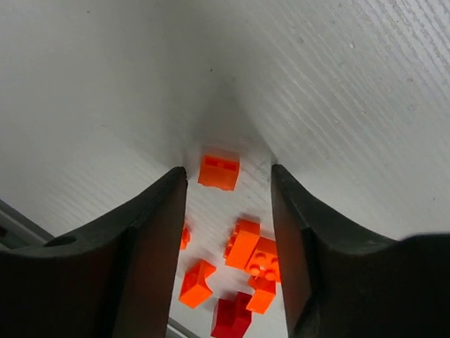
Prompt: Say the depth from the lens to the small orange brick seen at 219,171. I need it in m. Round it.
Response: approx. 0.15 m

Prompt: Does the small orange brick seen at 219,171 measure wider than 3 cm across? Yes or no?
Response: no

